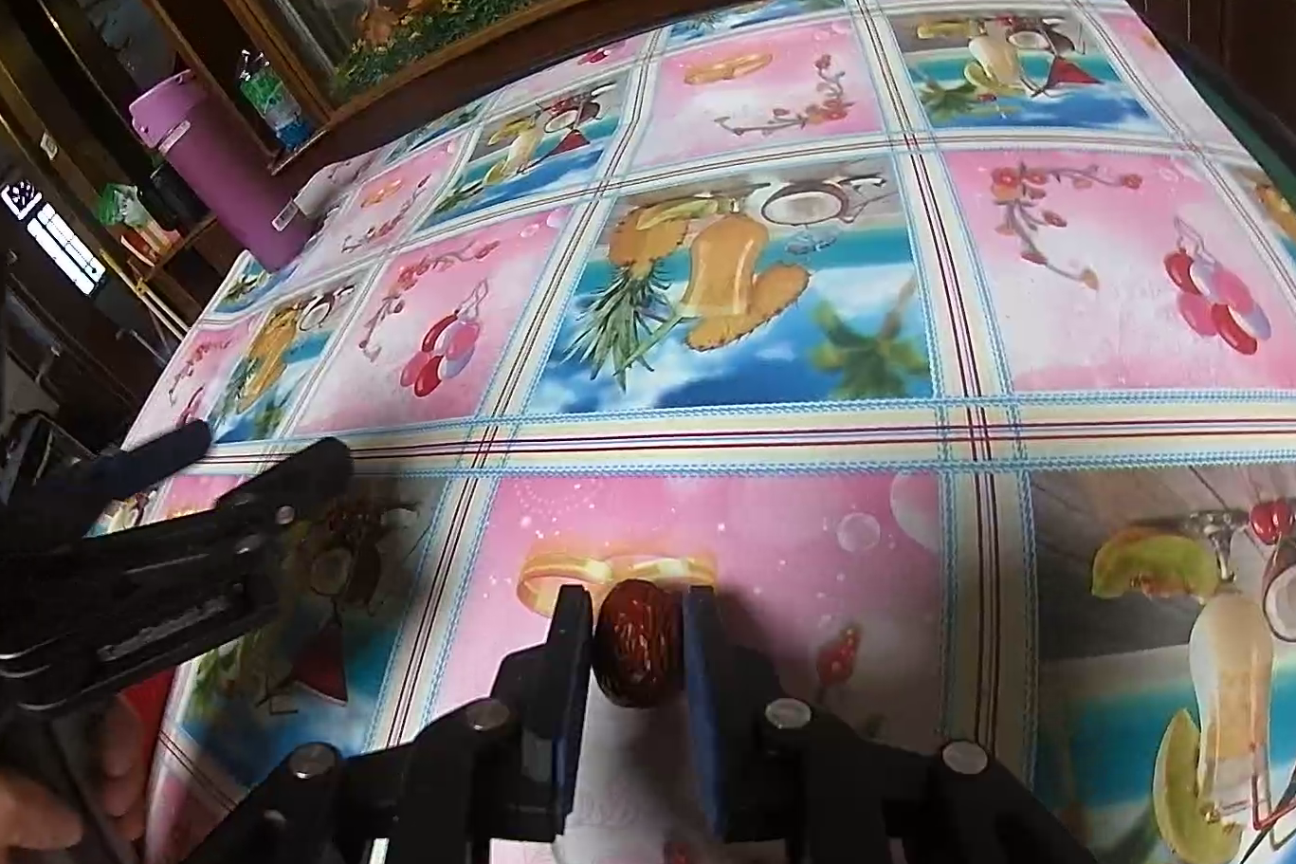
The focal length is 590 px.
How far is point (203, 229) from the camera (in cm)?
122.9
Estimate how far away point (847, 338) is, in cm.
15.7
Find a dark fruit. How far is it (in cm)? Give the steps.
Location: (634, 660)
Opposite edges: (637, 579), (637, 707)
Apparent size = 707 − 579 = 128 px
Physical size ≈ 2.7 cm
Distance = focal length × physical size / apparent size = 590 × 2.7 / 128 = 12.4 cm
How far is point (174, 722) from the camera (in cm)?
17.7
